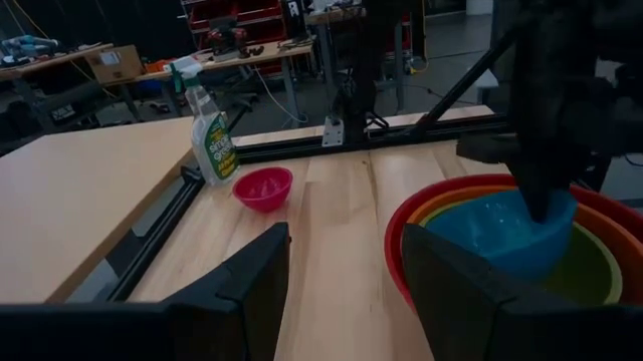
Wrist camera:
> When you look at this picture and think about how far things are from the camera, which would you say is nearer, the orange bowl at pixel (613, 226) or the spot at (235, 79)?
The orange bowl at pixel (613, 226).
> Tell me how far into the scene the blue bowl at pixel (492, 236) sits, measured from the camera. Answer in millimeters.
355 mm.
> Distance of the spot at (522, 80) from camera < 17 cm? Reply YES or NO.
NO.
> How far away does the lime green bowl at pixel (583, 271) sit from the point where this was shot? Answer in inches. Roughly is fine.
13 in.
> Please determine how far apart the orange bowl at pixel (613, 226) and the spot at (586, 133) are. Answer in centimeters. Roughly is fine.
11 cm.
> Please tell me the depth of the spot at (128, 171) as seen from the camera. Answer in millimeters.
802 mm.
